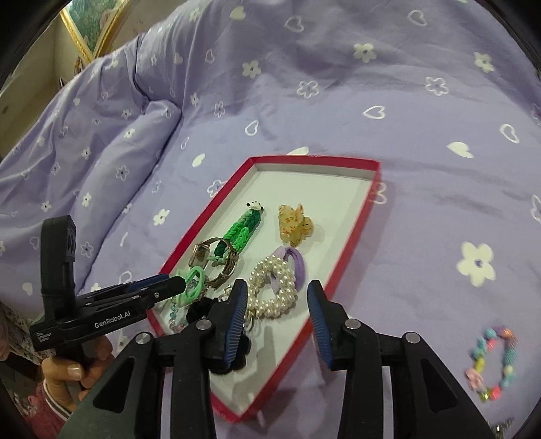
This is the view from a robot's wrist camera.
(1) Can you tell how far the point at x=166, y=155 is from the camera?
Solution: 0.549 meters.
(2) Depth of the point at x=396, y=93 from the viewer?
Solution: 0.245 meters.
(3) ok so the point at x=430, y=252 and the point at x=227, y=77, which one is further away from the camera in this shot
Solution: The point at x=227, y=77.
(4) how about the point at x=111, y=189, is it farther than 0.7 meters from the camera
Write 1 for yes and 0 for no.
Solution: 0
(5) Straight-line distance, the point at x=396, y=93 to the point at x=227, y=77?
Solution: 0.368 meters.
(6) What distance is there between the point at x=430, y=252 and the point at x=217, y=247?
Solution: 0.234 meters.
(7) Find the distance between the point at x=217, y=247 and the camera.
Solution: 0.251 meters.
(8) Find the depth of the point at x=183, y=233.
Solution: 0.314 meters.
